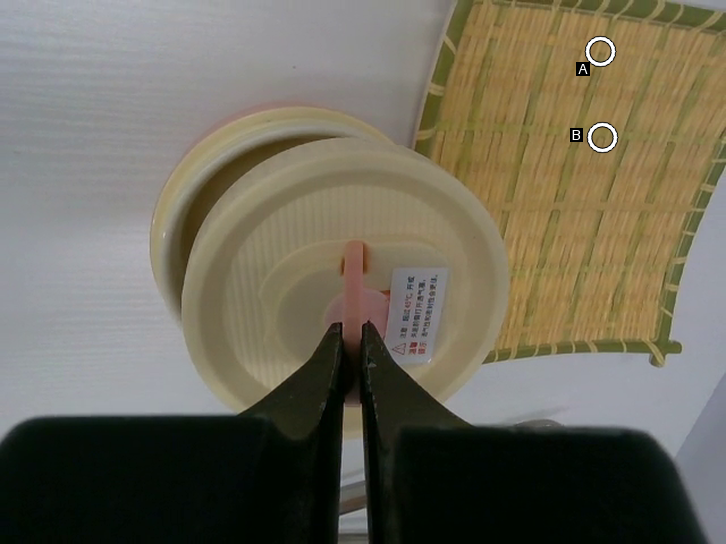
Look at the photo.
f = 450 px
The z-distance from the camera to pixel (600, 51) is 22 centimeters.
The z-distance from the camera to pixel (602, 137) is 25 centimeters.
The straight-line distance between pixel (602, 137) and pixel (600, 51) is 5 centimeters.
